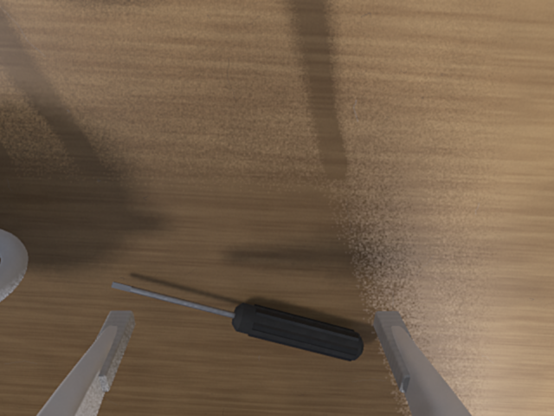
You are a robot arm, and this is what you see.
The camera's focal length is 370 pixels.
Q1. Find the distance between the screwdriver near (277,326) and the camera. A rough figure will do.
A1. Somewhere near 197 millimetres.

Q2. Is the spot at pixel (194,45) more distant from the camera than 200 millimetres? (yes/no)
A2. No.

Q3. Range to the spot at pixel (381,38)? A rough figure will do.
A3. The camera is 146 millimetres from the spot at pixel (381,38).

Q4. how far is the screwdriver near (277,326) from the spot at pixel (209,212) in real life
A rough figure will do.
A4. About 72 millimetres.

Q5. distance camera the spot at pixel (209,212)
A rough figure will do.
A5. Close to 179 millimetres.

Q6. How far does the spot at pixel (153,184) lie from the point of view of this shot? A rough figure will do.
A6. I'd estimate 171 millimetres.

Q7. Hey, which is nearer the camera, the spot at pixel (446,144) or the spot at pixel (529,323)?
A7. The spot at pixel (446,144) is the nearer one.

